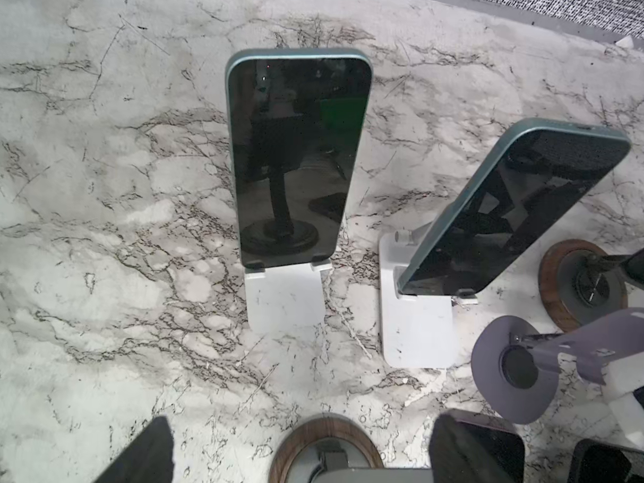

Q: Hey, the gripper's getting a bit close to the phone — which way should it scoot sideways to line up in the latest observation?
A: Right
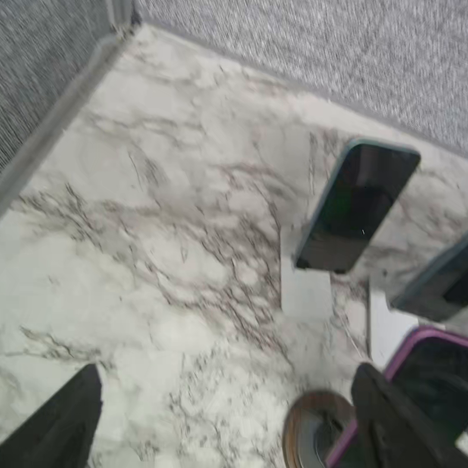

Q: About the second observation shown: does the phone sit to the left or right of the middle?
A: Right
